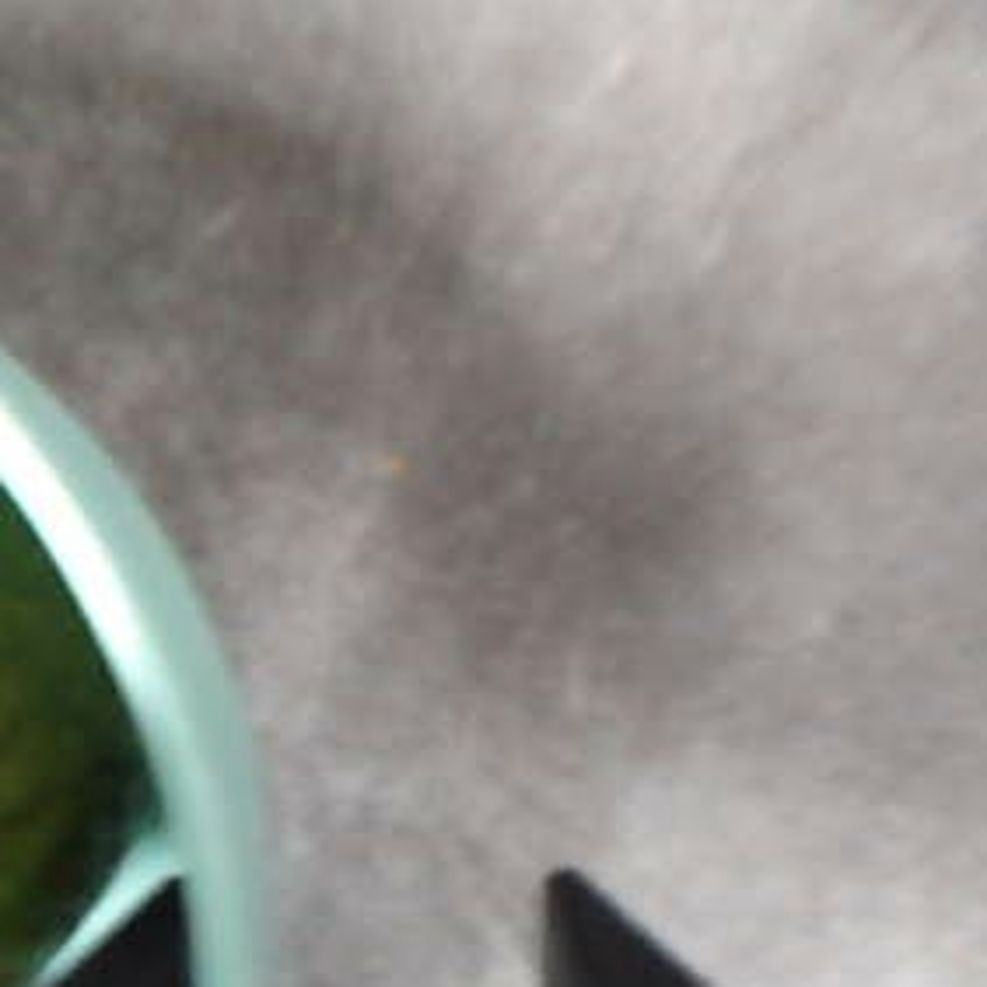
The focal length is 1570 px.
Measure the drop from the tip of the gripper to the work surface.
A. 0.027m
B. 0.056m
A.
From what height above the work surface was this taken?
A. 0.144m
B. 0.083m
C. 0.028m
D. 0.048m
A.
